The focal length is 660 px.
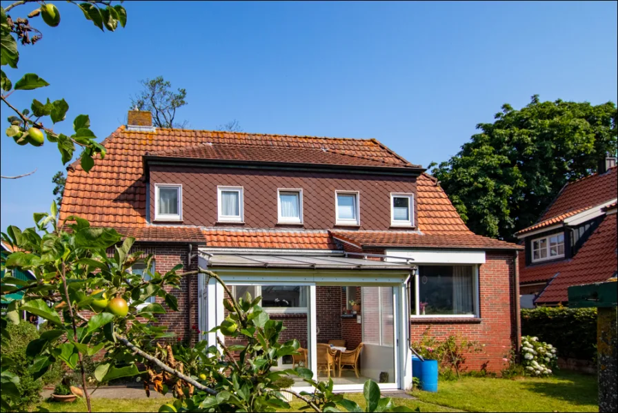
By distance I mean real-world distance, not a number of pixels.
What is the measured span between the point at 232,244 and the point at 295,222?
6.90 ft

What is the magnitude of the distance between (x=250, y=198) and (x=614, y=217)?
11906mm

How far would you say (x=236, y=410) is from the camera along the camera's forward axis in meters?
2.07

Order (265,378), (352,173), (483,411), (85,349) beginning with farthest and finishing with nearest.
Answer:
(352,173), (483,411), (265,378), (85,349)

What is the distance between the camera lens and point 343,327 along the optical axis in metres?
18.7

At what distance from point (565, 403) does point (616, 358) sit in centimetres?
1163

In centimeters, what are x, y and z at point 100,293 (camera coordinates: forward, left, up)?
(198, 63, -26)

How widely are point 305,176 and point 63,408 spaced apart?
367 inches

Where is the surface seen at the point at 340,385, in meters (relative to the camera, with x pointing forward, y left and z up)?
(14.82, -0.71, -4.03)

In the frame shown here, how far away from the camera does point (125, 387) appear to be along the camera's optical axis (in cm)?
1451

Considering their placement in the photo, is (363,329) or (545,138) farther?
(545,138)

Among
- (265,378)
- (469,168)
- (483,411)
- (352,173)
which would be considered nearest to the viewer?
(265,378)

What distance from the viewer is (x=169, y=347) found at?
2406mm

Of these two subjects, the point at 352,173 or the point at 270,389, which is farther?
the point at 352,173

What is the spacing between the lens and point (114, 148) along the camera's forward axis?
1961 centimetres

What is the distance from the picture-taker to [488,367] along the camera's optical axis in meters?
17.6

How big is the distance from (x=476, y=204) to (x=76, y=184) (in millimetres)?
17393

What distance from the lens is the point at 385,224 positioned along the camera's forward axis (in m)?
19.1

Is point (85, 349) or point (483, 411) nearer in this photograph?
point (85, 349)

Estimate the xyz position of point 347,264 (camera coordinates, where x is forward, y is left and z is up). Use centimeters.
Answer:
(1459, -85, -129)

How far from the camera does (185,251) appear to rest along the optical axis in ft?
53.0

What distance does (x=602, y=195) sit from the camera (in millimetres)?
23906

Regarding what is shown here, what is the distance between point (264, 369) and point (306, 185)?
16590 millimetres
